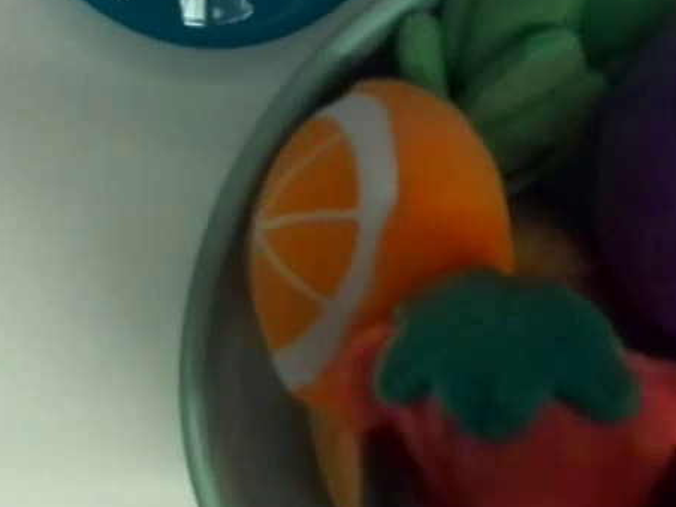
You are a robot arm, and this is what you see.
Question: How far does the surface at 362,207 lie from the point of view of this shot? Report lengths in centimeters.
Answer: I'd estimate 18.6 cm.

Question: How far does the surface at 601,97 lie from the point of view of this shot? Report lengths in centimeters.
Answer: I'd estimate 21.4 cm.

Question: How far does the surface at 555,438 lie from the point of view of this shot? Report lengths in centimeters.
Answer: I'd estimate 15.0 cm.

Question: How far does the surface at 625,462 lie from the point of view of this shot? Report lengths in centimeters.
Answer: I'd estimate 15.0 cm.

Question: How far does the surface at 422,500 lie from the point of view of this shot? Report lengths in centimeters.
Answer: I'd estimate 14.3 cm.

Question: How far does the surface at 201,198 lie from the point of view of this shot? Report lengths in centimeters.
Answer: I'd estimate 27.9 cm.

